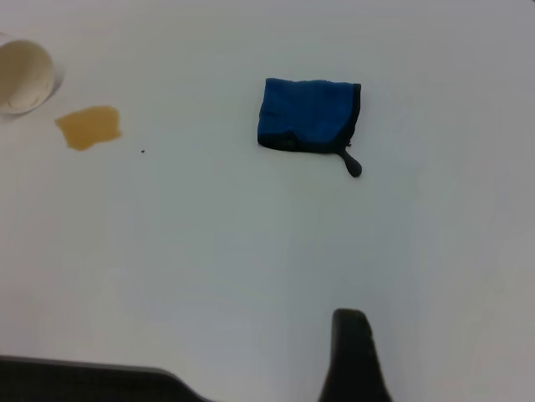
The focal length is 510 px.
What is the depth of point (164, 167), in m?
0.58
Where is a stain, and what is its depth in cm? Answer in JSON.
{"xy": [89, 127], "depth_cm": 61.4}
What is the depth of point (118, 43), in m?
0.69
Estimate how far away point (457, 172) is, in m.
0.58
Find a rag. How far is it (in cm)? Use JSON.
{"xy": [308, 115], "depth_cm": 60.9}
